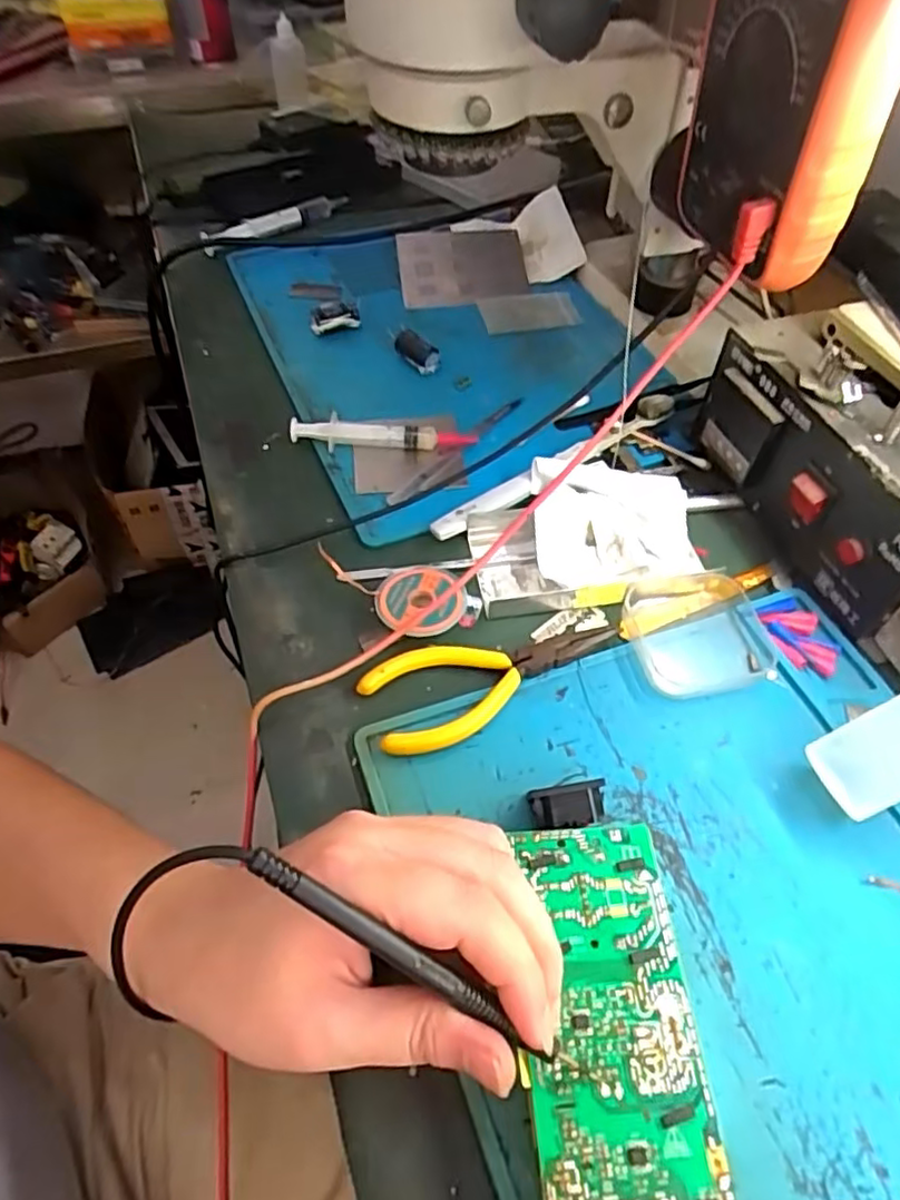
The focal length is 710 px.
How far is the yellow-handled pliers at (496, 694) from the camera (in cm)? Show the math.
Edge pixels: (381, 737), (616, 636)
Actual size parallel to the image plane ≈ 12.2 cm
Size in the image = √((616 − 381)² + (737 − 636)²) = 256 px
Depth = focal length × actual size ÷ size in the image = 710 × 12.2 ÷ 256 = 33.8 cm
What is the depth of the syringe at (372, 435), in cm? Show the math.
Edge pixels: (288, 431), (476, 440)
Actual size parallel to the image plane ≈ 11.7 cm
Size in the image = √((476 − 288)² + (440 − 431)²) = 188 px
Depth = focal length × actual size ÷ size in the image = 710 × 11.7 ÷ 188 = 44.2 cm
